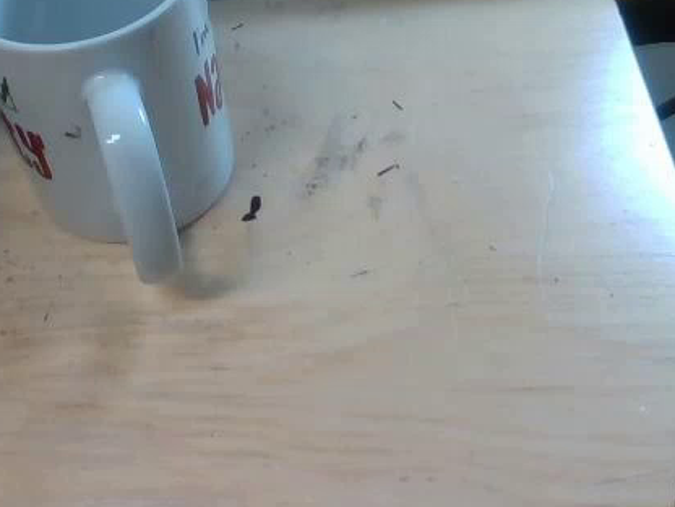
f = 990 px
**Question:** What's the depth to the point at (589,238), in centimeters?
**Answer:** 36.8 cm

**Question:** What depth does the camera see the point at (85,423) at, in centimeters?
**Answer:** 32.9 cm

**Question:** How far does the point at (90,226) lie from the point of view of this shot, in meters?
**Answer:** 0.372 m

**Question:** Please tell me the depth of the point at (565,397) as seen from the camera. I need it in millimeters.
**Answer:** 327 mm

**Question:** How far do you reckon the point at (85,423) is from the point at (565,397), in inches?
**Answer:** 6.3 in

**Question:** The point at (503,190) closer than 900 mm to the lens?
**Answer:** yes

